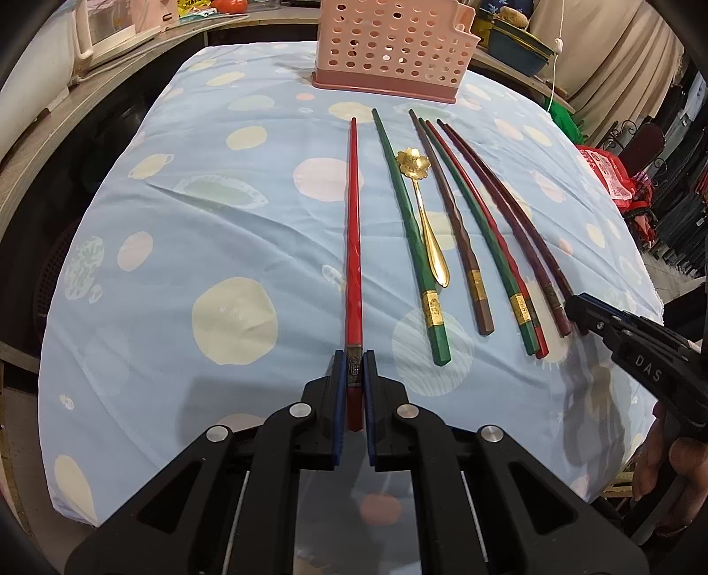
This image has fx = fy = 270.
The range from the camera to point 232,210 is 0.152m.
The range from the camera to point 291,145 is 0.187m.
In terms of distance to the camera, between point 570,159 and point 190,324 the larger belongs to point 570,159.
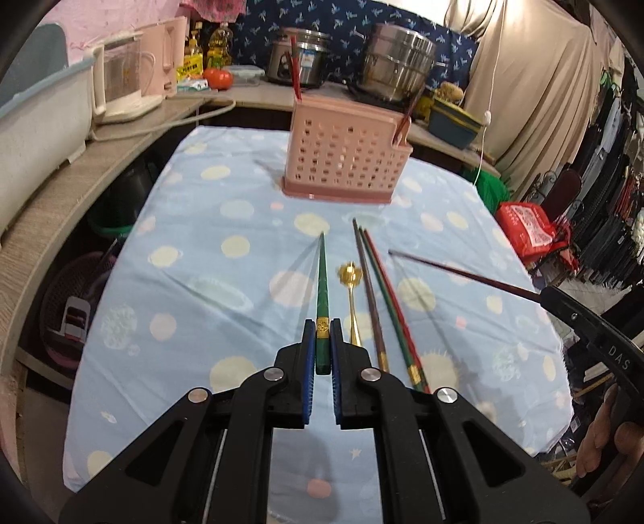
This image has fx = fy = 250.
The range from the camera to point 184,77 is 0.589m.
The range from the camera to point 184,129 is 0.556m.
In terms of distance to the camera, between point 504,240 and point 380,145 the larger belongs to point 504,240.
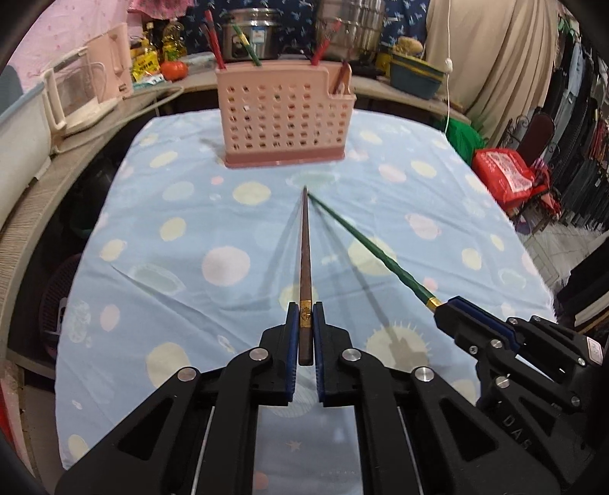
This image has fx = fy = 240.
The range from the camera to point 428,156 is 0.397m.
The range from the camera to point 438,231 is 0.272m.
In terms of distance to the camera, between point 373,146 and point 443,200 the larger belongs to point 373,146.
